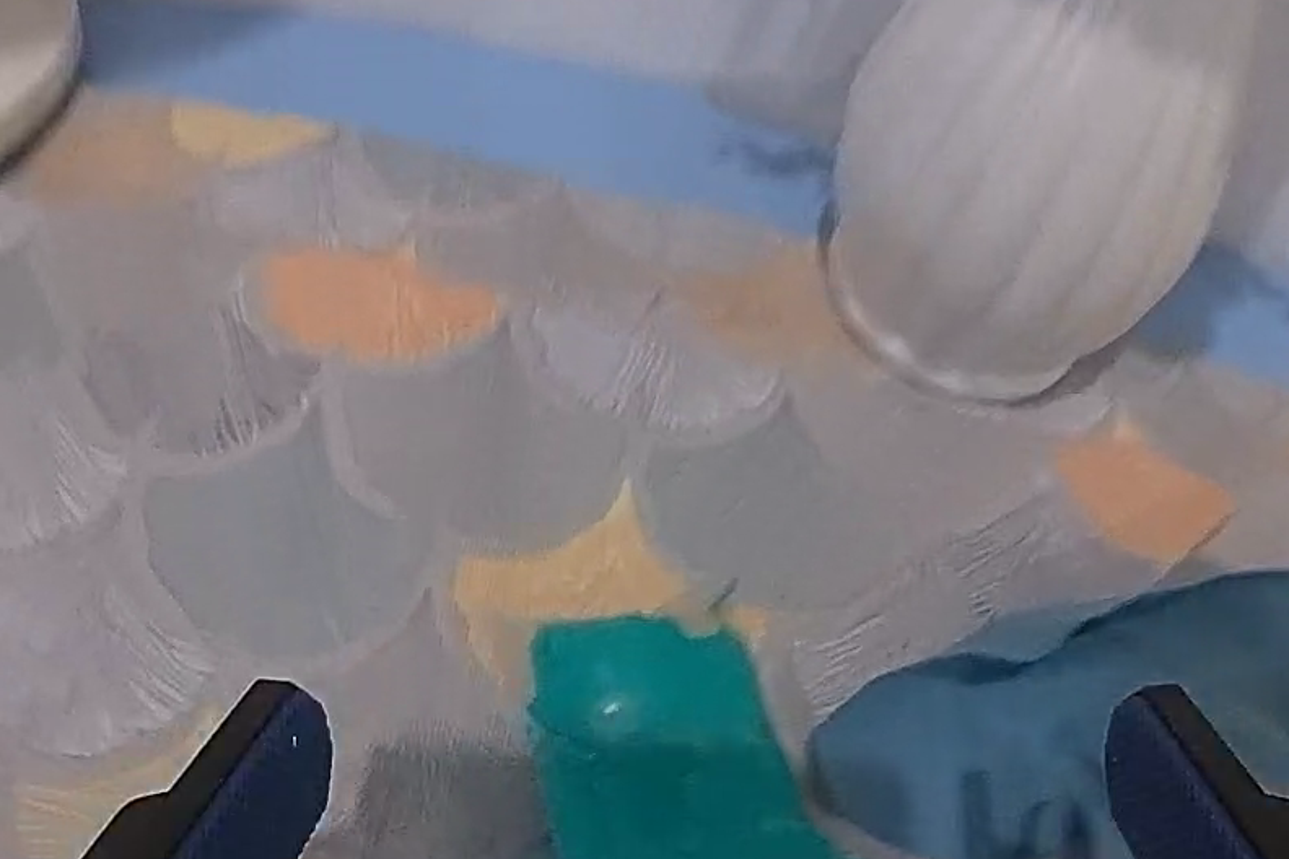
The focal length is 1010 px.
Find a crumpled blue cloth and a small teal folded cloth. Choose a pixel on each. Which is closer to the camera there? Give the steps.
Crumpled blue cloth: at (1029, 723), depth ≈ 16.9 cm
Small teal folded cloth: at (681, 799), depth ≈ 13.6 cm
Depths: 13.6 < 16.9
Closer to the camera: small teal folded cloth
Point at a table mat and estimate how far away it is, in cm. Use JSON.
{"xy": [331, 466], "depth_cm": 18.5}
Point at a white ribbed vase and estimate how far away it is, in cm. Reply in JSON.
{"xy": [1031, 173], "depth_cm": 19.1}
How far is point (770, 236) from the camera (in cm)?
27.2
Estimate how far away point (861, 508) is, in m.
0.208
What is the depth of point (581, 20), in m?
0.301
